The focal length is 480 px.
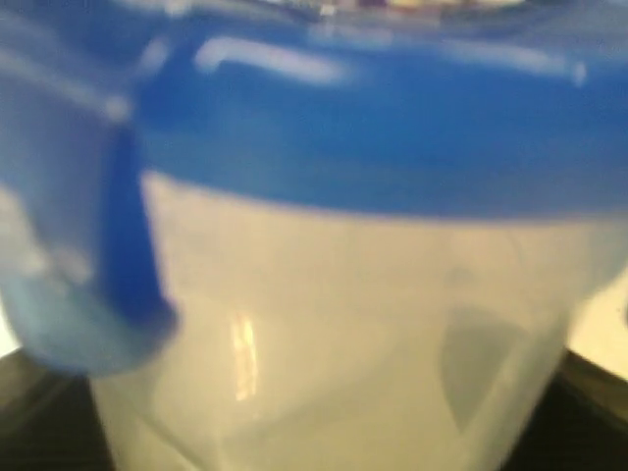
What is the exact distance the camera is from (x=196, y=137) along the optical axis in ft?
0.851

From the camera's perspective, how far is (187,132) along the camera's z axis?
0.854ft

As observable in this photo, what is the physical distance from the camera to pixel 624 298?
20.3 cm

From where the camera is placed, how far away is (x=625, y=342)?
191 millimetres
